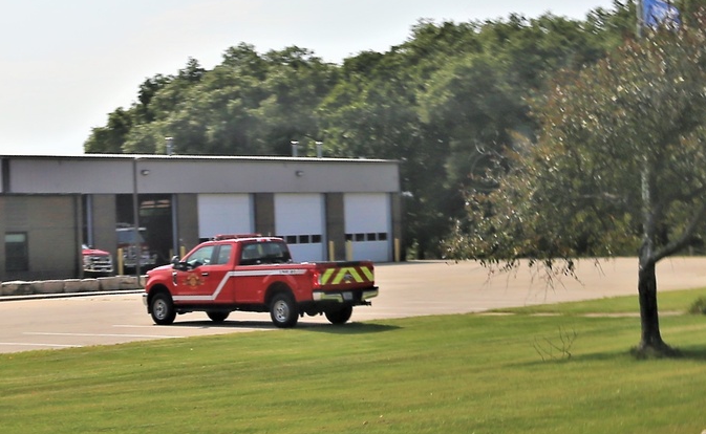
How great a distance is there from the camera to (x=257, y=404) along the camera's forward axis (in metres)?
12.8

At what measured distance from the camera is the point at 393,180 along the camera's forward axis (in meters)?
71.5

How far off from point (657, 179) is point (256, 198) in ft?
162

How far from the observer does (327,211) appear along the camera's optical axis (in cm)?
6845

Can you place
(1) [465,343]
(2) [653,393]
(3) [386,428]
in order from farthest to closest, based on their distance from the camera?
(1) [465,343] > (2) [653,393] > (3) [386,428]

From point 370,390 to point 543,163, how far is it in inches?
183

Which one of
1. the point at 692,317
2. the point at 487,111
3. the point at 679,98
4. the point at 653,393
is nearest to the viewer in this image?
the point at 653,393

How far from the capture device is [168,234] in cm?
6190

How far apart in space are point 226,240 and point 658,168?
45.0 feet

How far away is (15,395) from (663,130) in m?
9.02

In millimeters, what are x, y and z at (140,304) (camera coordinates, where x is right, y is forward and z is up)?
(-6574, 37016, -2704)

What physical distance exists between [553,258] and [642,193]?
1.53 m

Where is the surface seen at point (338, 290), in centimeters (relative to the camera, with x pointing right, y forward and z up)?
(-31, 2526, -155)

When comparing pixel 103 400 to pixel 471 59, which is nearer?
pixel 103 400

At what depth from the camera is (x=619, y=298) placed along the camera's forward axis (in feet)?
103

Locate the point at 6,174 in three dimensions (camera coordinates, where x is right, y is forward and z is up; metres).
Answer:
(-15.95, 54.90, 1.95)

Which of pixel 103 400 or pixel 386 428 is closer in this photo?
pixel 386 428

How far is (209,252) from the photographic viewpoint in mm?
27887

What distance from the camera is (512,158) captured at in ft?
57.8

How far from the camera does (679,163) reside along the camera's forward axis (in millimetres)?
16326

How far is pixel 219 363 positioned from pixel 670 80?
24.9 feet

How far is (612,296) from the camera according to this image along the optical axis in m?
32.5
